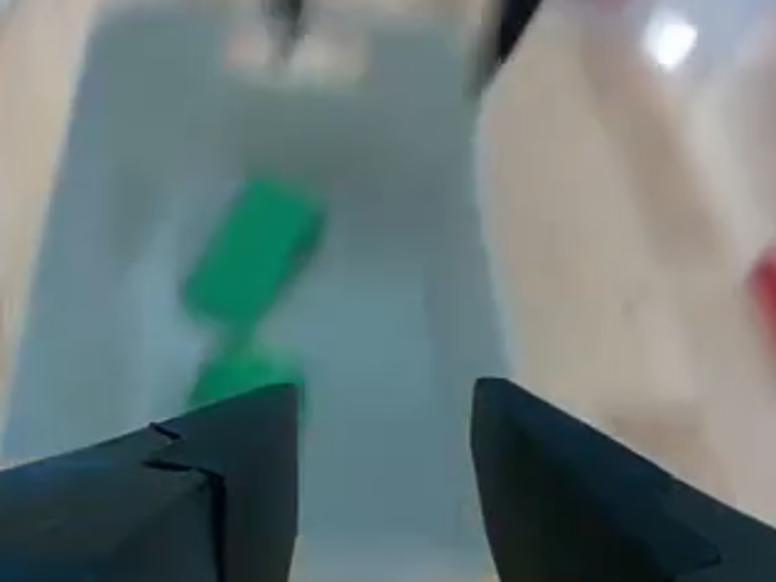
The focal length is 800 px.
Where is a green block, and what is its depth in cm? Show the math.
Position in the image: (268, 234)
Edges: (215, 320), (295, 190)
Apparent span = sqrt((295 - 215)^2 + (320 - 190)^2) = 153 px
True span ≈ 6.2 cm
Depth = focal length * true span / apparent span = 800 * 6.2 / 153 = 32.4 cm
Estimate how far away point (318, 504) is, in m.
0.26
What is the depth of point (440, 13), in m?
0.43
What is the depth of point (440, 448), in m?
0.28
